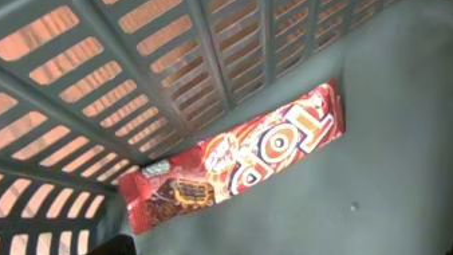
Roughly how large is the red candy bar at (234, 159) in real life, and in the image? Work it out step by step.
True size ≈ 17.1 cm
Opposite edges: (127, 209), (340, 111)
Size in pixels = √((340 - 127)² + (209 - 111)²) = 234 px
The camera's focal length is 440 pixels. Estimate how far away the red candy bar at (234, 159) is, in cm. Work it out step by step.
Distance = focal length · true size / size in pixels = 440 · 17.1 / 234 = 32.2 cm
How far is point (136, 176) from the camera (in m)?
0.299
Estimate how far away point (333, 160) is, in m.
0.345
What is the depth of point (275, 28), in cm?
25.9
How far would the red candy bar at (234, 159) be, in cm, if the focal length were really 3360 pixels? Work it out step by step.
Distance = focal length · true size / size in pixels = 3360 · 17.1 / 234 = 245.5 cm
